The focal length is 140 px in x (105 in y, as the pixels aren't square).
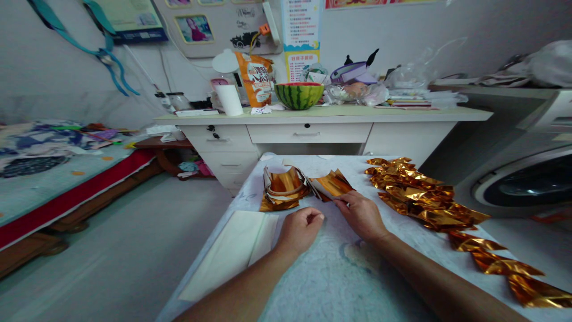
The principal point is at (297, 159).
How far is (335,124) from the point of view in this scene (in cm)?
54.3

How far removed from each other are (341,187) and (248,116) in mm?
490

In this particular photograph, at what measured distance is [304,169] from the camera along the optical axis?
0.535 metres

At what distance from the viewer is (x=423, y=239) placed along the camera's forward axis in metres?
0.291

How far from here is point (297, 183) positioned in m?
0.395

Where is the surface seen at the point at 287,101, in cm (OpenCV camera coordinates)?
(-3.9, -29.9, 54.3)

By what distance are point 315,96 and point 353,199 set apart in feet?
1.620

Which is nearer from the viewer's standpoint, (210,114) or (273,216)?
(273,216)

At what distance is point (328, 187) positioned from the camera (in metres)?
0.405

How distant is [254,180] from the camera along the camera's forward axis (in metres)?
0.488

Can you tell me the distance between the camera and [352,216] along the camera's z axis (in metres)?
0.272

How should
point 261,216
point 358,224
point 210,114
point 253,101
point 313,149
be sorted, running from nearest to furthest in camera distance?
point 358,224 → point 261,216 → point 210,114 → point 253,101 → point 313,149

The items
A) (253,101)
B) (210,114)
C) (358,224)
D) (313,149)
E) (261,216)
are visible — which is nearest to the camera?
(358,224)

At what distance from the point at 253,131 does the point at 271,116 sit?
0.118 meters

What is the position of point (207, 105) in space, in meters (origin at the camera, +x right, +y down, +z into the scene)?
(-0.467, -0.363, 0.714)

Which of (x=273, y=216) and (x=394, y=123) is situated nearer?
(x=273, y=216)

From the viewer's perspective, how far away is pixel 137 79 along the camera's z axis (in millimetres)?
987

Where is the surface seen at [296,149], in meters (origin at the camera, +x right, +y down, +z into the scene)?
(-0.012, -0.093, 1.092)

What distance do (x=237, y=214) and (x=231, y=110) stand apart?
0.490 m

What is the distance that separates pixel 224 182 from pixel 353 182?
809 millimetres

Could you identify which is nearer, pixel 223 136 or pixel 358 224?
pixel 358 224

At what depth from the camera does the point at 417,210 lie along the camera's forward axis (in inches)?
12.45

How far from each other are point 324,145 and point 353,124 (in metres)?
0.528
